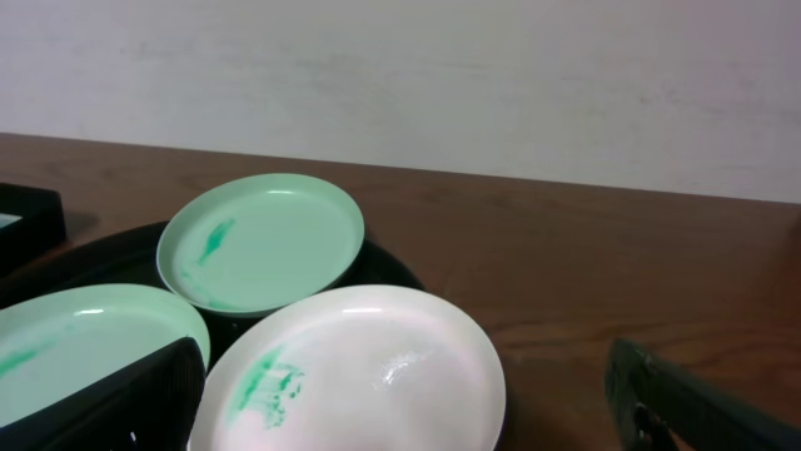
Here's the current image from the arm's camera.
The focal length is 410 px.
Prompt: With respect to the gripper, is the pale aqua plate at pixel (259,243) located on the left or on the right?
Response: left

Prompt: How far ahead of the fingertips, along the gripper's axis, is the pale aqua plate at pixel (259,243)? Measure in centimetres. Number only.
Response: 27.5

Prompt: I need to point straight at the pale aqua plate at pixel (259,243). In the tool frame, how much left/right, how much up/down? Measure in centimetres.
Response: 13.4 left, then 10.8 down

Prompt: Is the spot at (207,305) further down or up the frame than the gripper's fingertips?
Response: up

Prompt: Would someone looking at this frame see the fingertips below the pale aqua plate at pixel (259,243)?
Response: yes

